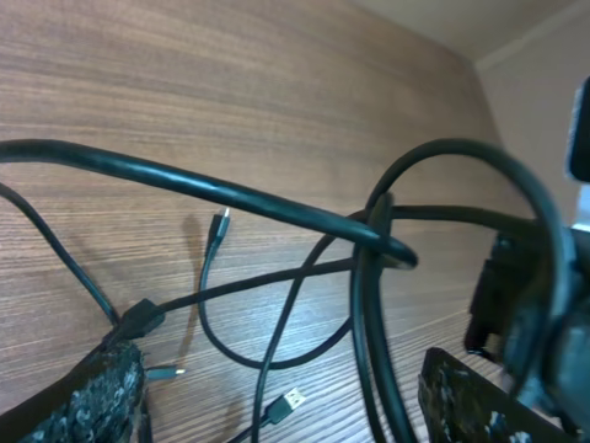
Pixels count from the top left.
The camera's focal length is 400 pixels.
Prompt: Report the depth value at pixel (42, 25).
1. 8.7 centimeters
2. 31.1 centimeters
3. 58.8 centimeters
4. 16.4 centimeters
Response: 2

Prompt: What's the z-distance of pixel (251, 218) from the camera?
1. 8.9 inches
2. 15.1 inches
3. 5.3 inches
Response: 2

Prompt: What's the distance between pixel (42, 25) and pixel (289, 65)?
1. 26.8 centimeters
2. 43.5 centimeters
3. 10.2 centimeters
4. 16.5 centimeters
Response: 1

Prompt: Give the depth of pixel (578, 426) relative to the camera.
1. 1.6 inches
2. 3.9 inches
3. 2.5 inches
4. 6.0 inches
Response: 2

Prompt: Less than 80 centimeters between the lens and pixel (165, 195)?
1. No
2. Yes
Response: 2

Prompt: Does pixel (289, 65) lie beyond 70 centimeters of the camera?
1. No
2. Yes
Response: 1

